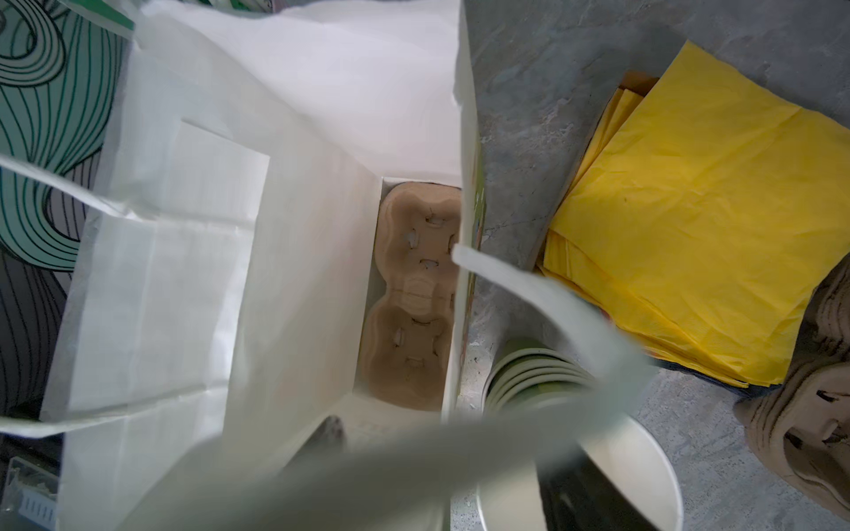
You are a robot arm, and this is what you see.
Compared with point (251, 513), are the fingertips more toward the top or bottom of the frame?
Top.
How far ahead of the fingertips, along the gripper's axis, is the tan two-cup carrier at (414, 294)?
Approx. 19.6cm.
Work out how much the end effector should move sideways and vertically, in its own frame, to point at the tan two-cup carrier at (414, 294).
Left: 2.1cm / down: 7.4cm.
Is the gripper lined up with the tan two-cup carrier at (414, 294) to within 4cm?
Nope.
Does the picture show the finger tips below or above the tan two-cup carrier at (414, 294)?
Below.
